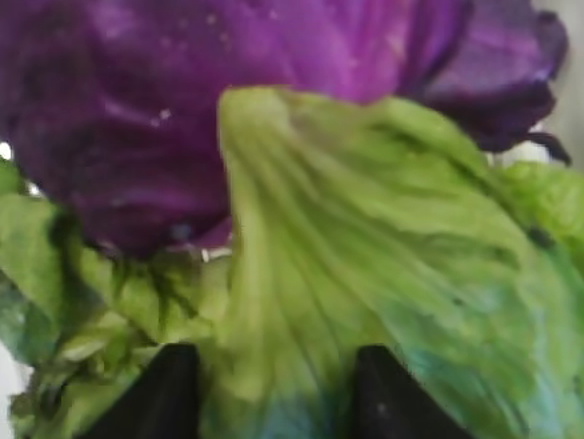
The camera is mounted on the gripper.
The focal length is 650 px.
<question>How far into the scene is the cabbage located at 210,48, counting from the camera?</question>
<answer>About 9.7 centimetres from the camera.</answer>
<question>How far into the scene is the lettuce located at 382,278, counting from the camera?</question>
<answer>About 10.1 centimetres from the camera.</answer>
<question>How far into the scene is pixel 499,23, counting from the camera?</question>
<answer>About 10.9 centimetres from the camera.</answer>
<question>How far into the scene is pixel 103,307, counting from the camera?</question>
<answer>About 12.7 centimetres from the camera.</answer>
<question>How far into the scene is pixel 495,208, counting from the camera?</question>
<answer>About 10.4 centimetres from the camera.</answer>
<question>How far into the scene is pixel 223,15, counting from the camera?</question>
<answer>About 9.7 centimetres from the camera.</answer>
